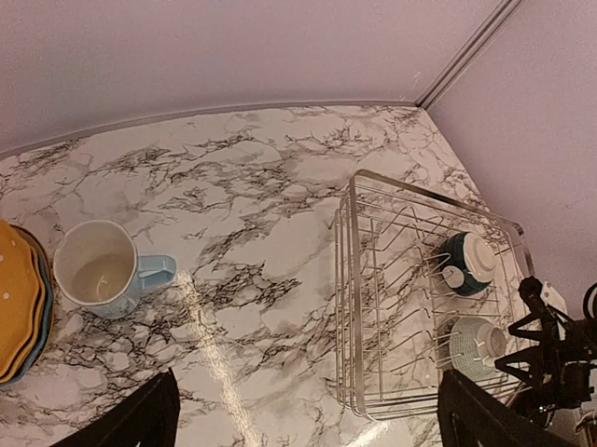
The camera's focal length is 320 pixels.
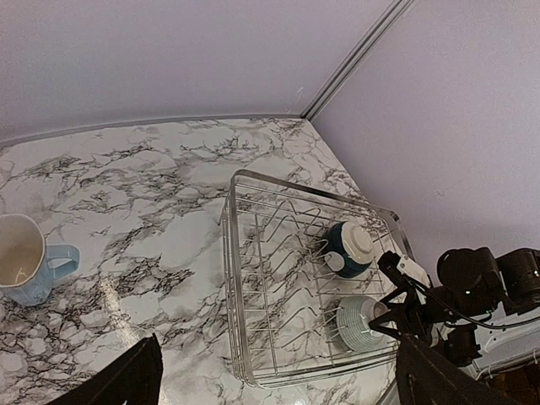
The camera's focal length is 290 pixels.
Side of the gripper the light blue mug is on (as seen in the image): left
